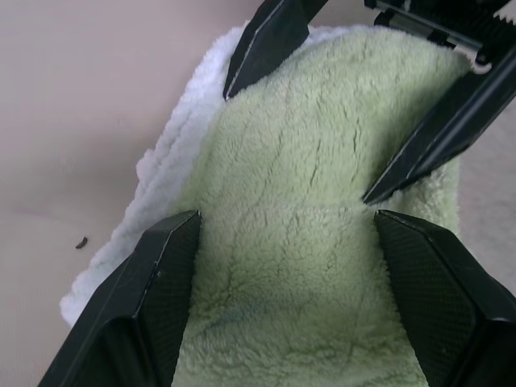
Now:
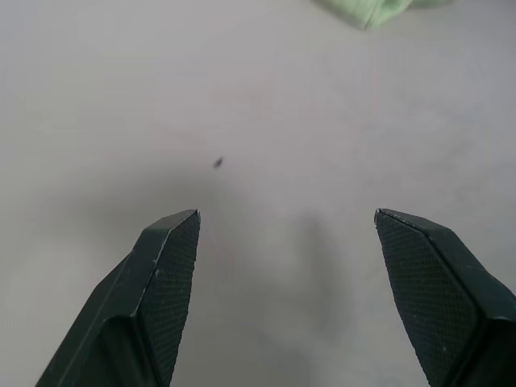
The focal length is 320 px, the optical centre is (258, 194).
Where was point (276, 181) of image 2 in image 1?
hidden
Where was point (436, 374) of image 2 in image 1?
on the gripper
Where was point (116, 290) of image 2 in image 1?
on the gripper
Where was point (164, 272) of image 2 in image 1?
on the gripper
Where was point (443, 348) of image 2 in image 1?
on the gripper
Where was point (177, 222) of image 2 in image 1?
on the gripper
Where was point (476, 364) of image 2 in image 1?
on the gripper
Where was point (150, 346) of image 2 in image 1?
on the gripper
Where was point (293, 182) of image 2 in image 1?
hidden
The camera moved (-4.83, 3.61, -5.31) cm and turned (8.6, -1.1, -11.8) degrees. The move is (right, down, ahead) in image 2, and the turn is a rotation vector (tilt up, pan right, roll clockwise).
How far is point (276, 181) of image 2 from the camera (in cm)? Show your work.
Match in image 1: hidden, so can't triangulate
Estimated depth ≈ 16.7 cm
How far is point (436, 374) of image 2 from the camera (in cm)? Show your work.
Match in image 1: it moves with the camera, so can't triangulate
Estimated depth ≈ 6.9 cm
